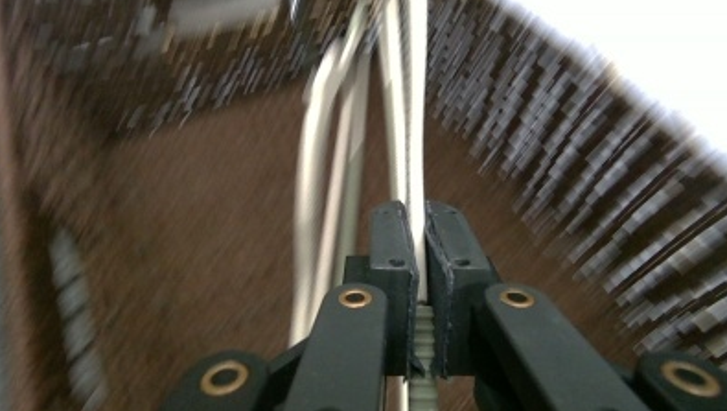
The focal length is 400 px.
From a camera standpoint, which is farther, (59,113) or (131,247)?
(131,247)

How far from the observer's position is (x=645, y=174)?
199mm

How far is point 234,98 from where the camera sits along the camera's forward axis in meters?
0.339

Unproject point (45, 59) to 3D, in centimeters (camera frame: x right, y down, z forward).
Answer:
(-18.9, -8.6, 24.1)

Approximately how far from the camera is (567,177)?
9.71 inches

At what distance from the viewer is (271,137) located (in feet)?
1.049

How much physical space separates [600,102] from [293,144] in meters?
0.210

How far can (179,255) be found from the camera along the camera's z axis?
261mm

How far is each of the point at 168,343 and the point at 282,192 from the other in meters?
0.120

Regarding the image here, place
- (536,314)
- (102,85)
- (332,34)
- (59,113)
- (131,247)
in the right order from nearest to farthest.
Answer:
1. (536,314)
2. (59,113)
3. (131,247)
4. (102,85)
5. (332,34)

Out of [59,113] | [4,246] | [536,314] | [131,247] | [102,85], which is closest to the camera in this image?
[536,314]

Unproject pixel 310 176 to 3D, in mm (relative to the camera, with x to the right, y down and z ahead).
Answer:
(-40, -22, 299)

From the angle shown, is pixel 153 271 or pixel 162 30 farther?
pixel 162 30

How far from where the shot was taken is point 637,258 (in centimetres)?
22.2

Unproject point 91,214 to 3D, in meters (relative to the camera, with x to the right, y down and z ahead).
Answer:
(-0.144, 0.005, 0.213)

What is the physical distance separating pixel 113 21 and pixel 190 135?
8.9 centimetres

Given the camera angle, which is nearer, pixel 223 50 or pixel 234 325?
pixel 234 325

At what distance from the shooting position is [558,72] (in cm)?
22.4

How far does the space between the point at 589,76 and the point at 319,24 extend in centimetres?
21.6

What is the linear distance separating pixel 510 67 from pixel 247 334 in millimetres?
231

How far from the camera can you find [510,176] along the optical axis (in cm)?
29.2

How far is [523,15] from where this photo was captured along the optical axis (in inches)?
9.14

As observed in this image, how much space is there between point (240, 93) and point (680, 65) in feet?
1.378
